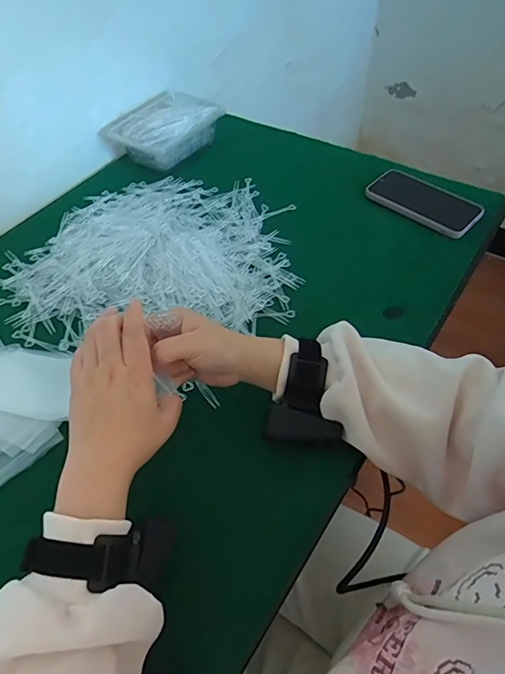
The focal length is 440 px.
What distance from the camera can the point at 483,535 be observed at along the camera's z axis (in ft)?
1.152

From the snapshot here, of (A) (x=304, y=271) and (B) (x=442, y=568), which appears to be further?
(A) (x=304, y=271)

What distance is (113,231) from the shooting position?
60.3 centimetres

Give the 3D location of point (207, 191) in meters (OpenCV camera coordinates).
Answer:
(-0.071, -0.230, 0.688)

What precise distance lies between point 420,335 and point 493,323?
876 mm

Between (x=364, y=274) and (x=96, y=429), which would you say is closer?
(x=96, y=429)

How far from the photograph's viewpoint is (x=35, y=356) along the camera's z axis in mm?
511

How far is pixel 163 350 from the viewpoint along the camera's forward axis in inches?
14.81

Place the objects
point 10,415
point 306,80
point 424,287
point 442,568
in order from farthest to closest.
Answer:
1. point 306,80
2. point 424,287
3. point 10,415
4. point 442,568

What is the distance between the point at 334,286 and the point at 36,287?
0.445 metres

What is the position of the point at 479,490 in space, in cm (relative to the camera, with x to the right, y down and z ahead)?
(18.7, 12.7, 35.9)

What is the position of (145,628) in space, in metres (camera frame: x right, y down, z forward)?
(-0.073, 0.198, 0.295)

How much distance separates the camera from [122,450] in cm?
33.9

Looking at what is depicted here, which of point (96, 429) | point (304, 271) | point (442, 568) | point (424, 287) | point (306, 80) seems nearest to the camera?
point (96, 429)

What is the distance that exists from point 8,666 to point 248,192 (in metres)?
0.612

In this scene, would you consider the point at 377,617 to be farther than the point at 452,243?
No

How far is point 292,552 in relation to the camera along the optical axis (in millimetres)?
495

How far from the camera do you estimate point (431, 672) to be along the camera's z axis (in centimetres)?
27.8

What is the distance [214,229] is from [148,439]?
0.351m

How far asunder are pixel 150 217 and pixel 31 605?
49.1 cm

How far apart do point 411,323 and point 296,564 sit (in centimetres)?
40.2

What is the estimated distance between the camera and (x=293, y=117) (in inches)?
58.10

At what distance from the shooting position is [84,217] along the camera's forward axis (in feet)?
2.140
